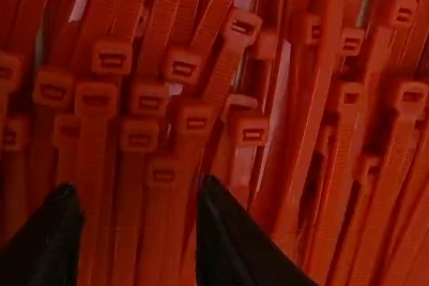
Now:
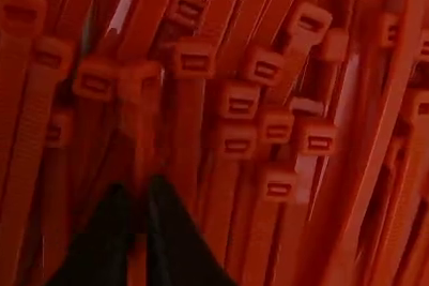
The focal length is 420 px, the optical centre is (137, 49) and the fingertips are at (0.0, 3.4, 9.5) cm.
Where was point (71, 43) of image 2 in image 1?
[21, 56]
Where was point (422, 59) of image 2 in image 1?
[345, 54]
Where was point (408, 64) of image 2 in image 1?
[331, 60]
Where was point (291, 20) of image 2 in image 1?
[225, 25]
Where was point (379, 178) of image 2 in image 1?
[312, 163]
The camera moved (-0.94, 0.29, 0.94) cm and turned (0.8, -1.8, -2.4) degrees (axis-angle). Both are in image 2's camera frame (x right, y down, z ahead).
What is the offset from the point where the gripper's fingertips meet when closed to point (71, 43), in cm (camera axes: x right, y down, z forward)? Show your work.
In image 1: (21, 56)
Lens distortion: small
With the camera's turn undone = (21, 56) rotated by (-0.8, 1.8, 2.4) degrees = (35, 57)
Disparity in x = 35 - 71 = -36 px
Pixels from centre = 35 - 137 = -102 px
Depth = (focal length * move right - pixels from centre * move ahead) / disparity = (420 * (-0.94) - (-102) * 0.94) / (-36) = (-394.8 - (-95.88)) / (-36) = -298.92 / (-36) = 8.3 cm
Right of the camera = (x - centre x) * depth / focal length = (71 - 137) * 8.3 / 420 = -1.3 cm
Down from the camera = (y - centre y) * depth / focal length = (43 - 49) * 8.3 / 420 = -0.1 cm
From the fingertips = (right, down, depth) - fingertips = (-1.3, -0.1, 8.3) - (0.0, 3.4, 9.5) = (-1.3, -3.5, -1.2) cm
Between the fingers? no
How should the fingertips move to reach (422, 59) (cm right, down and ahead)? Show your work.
In image 1: (345, 54)
Lens distortion: small
With the camera's turn undone = (345, 54) rotated by (-0.8, 1.8, 2.4) degrees = (361, 69)
Disparity in x = 361 - 422 = -61 px
Pixels from centre = 361 - 137 = 224 px
Depth = (focal length * move right - pixels from centre * move ahead) / disparity = (420 * (-0.94) - 224 * 0.94) / (-61) = (-394.8 - 210.56) / (-61) = -605.36 / (-61) = 9.9 cm
Right of the camera = (x - centre x) * depth / focal length = (422 - 137) * 9.9 / 420 = 6.7 cm
Down from the camera = (y - centre y) * depth / focal length = (59 - 49) * 9.9 / 420 = 0.2 cm
From the fingertips = (right, down, depth) - fingertips = (6.7, 0.2, 9.9) - (0.0, 3.4, 9.5) = (6.7, -3.2, 0.4) cm
Between the fingers? no
